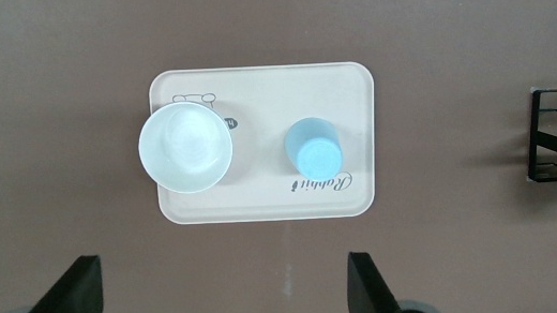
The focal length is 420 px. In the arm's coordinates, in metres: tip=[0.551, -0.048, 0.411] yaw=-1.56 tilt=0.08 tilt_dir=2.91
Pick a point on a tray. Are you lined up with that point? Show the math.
Tray: at (260, 84)
Where the gripper would land: (251, 98)
Offset right in the picture ≈ 0.013 m
Offset up in the picture ≈ 0.020 m
Picture right, in the arm's axes = (cos(yaw), sin(yaw)) = (cos(-1.56), sin(-1.56)) = (0.011, -1.000)
Picture up, in the arm's axes = (-sin(yaw), cos(yaw)) = (1.000, 0.011)
Move = offset right * picture right + offset up * picture up = 0.013 * (0.011, -1.000) + 0.020 * (1.000, 0.011) = (0.020, -0.013) m
New position = tip + move = (0.551, -0.048) + (0.020, -0.013) = (0.571, -0.061) m
Distance to move = sqrt(0.020^2 + (-0.013)^2) = 0.024 m
Lined up (within 0.02 m)? 0.024 >= 0.02, so no
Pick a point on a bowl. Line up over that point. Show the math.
Bowl: at (185, 148)
Where the gripper would land: (251, 98)
Offset right in the picture ≈ -0.091 m
Offset up in the picture ≈ -0.064 m
Picture right, in the arm's axes = (cos(yaw), sin(yaw)) = (cos(-1.56), sin(-1.56)) = (0.011, -1.000)
Picture up, in the arm's axes = (-sin(yaw), cos(yaw)) = (1.000, 0.011)
Move = offset right * picture right + offset up * picture up = -0.091 * (0.011, -1.000) + (-0.064) * (1.000, 0.011) = (-0.065, 0.090) m
New position = tip + move = (0.551, -0.048) + (-0.065, 0.090) = (0.486, 0.042) m
Distance to move = sqrt((-0.065)^2 + 0.090^2) = 0.111 m
Lined up before moving (within 0.02 m)? 0.111 >= 0.02, so no
